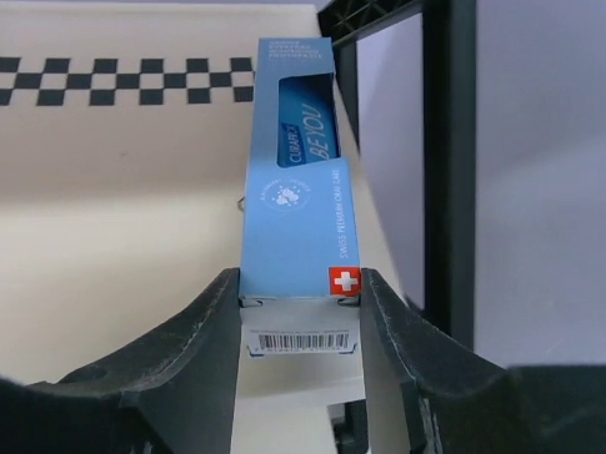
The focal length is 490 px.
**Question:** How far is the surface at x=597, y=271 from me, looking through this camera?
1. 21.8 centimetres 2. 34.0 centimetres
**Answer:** 1

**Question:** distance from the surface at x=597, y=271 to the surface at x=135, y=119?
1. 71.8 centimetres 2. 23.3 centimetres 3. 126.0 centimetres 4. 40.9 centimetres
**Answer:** 2

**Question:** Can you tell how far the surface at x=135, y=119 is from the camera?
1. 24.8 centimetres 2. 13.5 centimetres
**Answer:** 1

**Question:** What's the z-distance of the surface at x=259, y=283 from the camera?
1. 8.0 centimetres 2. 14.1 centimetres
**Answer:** 2

